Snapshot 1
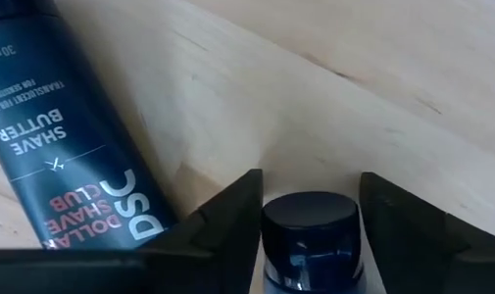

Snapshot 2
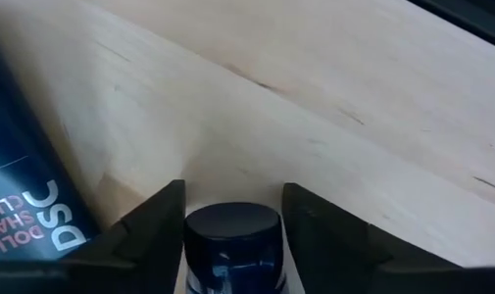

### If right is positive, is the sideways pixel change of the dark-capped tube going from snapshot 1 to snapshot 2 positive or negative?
negative

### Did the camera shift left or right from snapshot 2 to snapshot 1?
left

